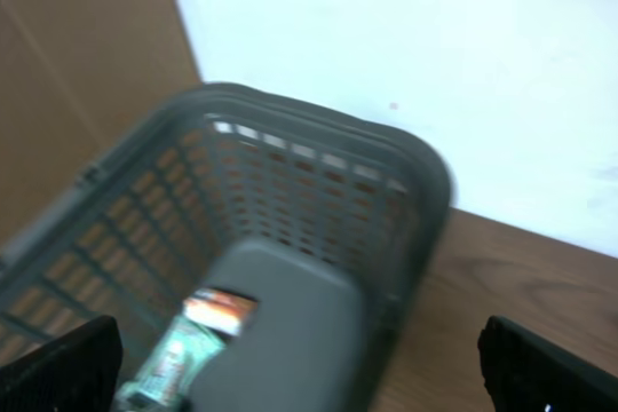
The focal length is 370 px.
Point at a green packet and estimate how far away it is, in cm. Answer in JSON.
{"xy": [163, 365], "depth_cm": 43.3}
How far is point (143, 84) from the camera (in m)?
0.55
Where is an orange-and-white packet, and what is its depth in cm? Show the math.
Position in the image: (219, 311)
Endpoints: (209, 328), (225, 292)
Apparent span = √((225 − 209)² + (328 − 292)²) = 39 px
Actual span ≈ 4.9 cm
Distance from the camera = focal length × actual span / apparent span = 370 × 4.9 / 39 = 46.5 cm
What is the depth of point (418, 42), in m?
0.45
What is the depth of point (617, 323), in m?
0.48
